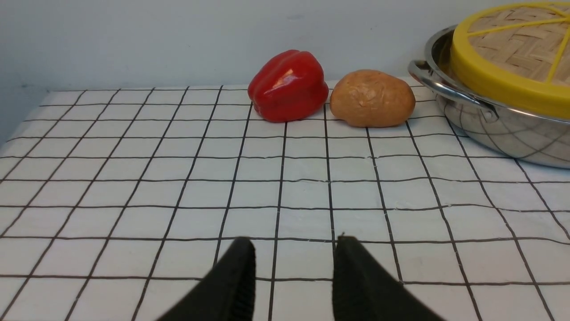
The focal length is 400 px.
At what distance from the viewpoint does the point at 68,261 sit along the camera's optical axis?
32.1 centimetres

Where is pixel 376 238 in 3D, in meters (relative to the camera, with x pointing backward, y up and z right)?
(-0.328, -0.060, 0.073)

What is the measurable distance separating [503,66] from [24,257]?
1.495 ft

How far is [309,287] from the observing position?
293 mm

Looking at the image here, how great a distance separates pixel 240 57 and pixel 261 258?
324mm

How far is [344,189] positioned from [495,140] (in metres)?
0.159

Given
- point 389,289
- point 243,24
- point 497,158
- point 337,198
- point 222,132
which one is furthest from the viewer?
point 243,24

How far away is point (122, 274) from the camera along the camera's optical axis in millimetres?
309

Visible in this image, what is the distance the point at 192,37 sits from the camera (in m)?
0.531

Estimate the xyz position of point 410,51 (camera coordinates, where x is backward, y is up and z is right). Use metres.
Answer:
(-0.554, 0.157, 0.170)

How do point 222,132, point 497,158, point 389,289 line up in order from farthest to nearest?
point 222,132
point 497,158
point 389,289

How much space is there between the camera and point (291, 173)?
0.400 m

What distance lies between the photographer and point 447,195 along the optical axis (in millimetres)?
365

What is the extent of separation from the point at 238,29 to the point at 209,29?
36 millimetres

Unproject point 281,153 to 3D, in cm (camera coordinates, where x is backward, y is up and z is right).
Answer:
(-42.6, 1.3, -0.5)

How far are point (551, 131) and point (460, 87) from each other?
0.282ft

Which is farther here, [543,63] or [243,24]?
[243,24]

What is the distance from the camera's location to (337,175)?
1.294 ft

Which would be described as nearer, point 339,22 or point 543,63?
point 543,63

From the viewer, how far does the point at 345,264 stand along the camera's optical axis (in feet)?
0.329

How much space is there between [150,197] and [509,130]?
341 millimetres

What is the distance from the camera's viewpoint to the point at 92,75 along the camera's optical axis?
0.560 metres

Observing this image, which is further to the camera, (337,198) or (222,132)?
(222,132)
